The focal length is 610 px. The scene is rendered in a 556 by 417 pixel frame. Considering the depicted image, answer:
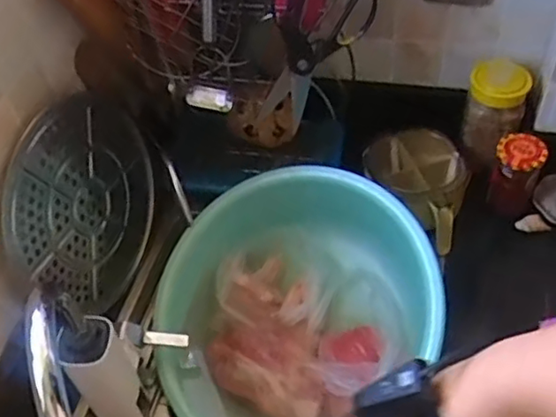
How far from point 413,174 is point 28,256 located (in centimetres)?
53.4

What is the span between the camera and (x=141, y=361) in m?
0.826

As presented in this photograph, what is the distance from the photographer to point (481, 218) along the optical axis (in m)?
0.883

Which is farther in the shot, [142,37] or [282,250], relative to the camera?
[282,250]

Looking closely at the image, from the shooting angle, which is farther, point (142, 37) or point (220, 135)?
point (220, 135)

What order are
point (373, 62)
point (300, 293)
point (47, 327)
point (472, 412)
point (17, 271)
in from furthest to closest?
point (373, 62)
point (300, 293)
point (17, 271)
point (47, 327)
point (472, 412)

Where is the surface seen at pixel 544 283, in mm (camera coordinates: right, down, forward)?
(392, 110, 902)

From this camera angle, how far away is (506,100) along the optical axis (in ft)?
2.717

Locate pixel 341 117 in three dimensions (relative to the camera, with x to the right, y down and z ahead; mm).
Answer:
(97, -139, 935)

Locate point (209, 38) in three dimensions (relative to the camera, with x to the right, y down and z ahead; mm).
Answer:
(-82, -202, 731)

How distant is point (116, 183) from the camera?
2.724ft

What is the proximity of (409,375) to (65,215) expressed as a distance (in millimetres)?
467

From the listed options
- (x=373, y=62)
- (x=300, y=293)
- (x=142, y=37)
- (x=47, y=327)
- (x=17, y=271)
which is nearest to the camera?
(x=47, y=327)

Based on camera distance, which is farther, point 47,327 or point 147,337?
point 147,337

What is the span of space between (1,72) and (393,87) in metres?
0.591

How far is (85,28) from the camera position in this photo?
759 millimetres

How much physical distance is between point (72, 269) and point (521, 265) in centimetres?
62.7

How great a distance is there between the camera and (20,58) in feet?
2.186

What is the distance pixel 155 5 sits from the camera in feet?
2.422

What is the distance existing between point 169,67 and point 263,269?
1.035 feet

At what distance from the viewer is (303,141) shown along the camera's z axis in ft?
3.187

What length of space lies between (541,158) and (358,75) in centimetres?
30.6

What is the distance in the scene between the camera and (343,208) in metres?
0.833
